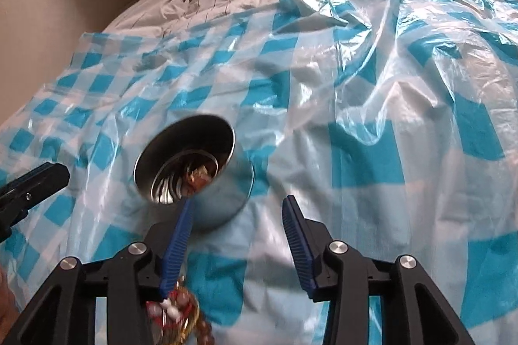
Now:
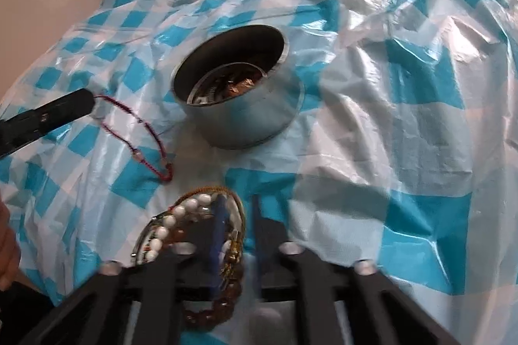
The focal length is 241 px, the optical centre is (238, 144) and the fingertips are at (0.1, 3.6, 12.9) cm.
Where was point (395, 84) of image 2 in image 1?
[336, 169]
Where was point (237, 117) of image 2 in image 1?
[194, 210]
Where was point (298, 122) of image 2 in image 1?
[249, 208]
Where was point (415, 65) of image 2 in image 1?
[356, 147]
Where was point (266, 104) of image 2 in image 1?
[219, 196]
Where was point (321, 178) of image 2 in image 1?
[268, 264]
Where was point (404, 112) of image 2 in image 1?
[344, 197]
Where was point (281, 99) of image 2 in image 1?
[233, 186]
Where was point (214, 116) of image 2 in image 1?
[173, 209]
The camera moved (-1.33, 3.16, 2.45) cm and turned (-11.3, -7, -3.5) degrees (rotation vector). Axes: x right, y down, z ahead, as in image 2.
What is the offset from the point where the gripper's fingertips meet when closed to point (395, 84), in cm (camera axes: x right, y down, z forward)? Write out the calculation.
Same point in image 1: (336, 169)
Lens distortion: too large to triangulate
Estimated depth: about 13.0 cm
Right of the camera: about 10.3 cm
Down from the camera: about -4.0 cm
Offset = (right, down, depth) - fingertips = (10.3, -4.0, 13.0) - (0.1, 3.6, 12.9) = (10.2, -7.6, 0.1) cm
Between the fingers? no
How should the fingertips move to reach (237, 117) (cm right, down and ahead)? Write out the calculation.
Same point in image 1: (194, 210)
Lens distortion: too large to triangulate
Estimated depth: about 15.8 cm
Right of the camera = (x - centre x) * depth / focal length = (237 - 238) * 15.8 / 241 = -0.1 cm
Down from the camera = (y - centre y) * depth / focal length = (117 - 144) * 15.8 / 241 = -1.8 cm
Offset = (right, down, depth) - fingertips = (-0.1, -1.8, 15.8) - (0.1, 3.6, 12.9) = (-0.2, -5.4, 2.9) cm
Between the fingers? no
